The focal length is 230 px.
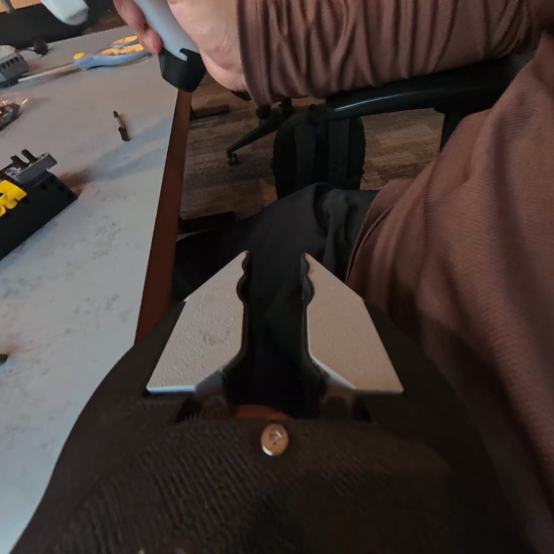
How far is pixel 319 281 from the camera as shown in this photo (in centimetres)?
10.5

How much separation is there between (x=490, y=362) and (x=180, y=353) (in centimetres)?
13.4

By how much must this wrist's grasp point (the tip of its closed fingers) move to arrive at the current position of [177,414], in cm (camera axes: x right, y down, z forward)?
(-2.5, 4.9, -9.5)

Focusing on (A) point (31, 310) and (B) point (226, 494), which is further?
(A) point (31, 310)

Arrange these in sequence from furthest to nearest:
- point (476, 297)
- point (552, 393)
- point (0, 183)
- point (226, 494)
point (0, 183) → point (476, 297) → point (552, 393) → point (226, 494)

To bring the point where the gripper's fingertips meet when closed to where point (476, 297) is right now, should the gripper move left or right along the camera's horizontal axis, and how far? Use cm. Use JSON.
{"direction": "right", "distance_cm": 9.9}

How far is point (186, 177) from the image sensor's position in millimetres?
1318

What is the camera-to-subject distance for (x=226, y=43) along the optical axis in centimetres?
18.0

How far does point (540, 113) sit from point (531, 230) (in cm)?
6.6

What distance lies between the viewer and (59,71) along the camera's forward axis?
366mm

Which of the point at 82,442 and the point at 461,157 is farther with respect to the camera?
the point at 461,157

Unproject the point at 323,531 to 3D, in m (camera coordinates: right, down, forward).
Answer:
(0.008, 0.042, 0.039)

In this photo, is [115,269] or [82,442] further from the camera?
[115,269]

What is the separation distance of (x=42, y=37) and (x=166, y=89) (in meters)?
0.489

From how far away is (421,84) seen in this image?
0.673 feet

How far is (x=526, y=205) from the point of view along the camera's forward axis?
4.21 inches

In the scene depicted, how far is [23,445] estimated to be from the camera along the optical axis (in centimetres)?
11.2

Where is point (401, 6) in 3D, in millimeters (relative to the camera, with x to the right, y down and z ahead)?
(91, -198, 170)

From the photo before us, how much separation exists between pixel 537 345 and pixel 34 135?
1.573 ft

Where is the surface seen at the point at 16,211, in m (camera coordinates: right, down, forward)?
(-0.194, -0.049, 0.174)

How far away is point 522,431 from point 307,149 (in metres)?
0.748

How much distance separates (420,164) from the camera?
3.718 ft

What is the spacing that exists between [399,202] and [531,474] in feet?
0.559

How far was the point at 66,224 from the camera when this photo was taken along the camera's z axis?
0.621 ft

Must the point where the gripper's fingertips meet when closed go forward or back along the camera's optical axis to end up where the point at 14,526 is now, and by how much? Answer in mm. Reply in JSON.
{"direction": "back", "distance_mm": 56}

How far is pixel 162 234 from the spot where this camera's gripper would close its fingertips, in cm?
9.7

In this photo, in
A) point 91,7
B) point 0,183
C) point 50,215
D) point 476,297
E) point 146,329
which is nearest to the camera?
point 476,297
